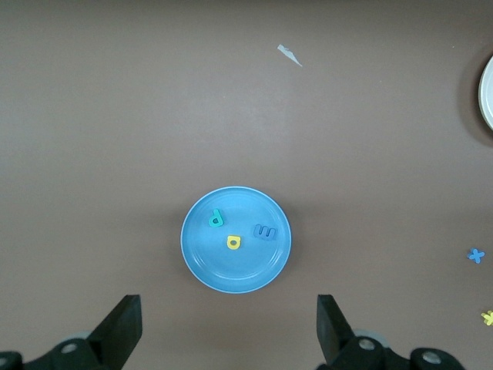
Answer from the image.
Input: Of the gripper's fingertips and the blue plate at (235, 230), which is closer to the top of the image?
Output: the blue plate at (235, 230)
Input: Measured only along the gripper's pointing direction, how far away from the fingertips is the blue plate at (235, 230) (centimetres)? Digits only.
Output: 38.3
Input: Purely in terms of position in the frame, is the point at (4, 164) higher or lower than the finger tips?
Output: higher
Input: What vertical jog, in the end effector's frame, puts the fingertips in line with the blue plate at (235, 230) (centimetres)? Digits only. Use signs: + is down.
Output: 5.0
